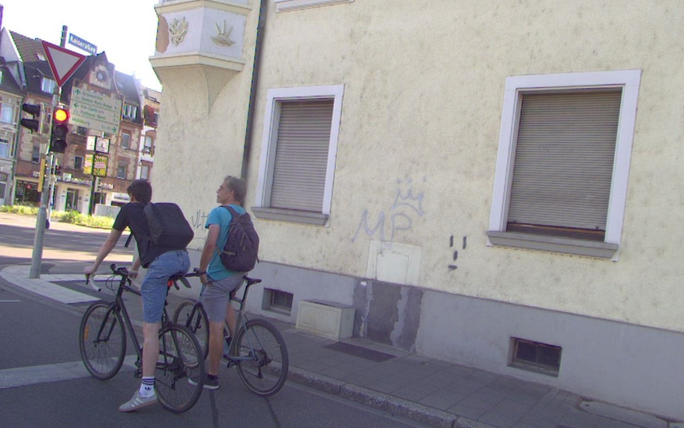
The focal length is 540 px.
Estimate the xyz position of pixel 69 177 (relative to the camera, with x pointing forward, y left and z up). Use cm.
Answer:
(5856, 2897, 373)

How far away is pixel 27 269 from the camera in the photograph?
37.4ft

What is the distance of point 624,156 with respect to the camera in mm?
6011

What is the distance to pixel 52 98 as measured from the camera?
5859 centimetres

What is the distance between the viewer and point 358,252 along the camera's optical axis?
7.83m

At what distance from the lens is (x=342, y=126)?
814cm

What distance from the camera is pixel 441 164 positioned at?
7210mm

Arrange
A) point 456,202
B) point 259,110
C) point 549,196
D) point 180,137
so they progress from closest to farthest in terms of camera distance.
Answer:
point 549,196
point 456,202
point 259,110
point 180,137

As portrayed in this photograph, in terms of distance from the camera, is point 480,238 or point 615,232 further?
point 480,238

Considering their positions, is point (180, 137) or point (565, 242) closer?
point (565, 242)

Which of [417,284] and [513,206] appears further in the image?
[417,284]

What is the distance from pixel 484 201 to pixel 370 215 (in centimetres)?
171

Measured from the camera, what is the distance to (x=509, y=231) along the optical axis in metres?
6.82

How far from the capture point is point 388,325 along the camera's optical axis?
24.1ft

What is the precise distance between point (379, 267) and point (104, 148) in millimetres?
31188

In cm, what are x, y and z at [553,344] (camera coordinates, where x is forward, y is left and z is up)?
(616, -249, -148)

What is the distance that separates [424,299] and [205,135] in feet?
16.6

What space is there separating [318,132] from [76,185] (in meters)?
58.2

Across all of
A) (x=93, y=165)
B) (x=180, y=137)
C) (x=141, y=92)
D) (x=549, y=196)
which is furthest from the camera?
(x=141, y=92)

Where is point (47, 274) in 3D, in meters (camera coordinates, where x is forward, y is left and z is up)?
(10.99, 5.92, -1.18)

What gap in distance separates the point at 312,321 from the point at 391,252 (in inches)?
57.3

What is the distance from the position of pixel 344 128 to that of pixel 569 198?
336 cm

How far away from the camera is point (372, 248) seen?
304 inches
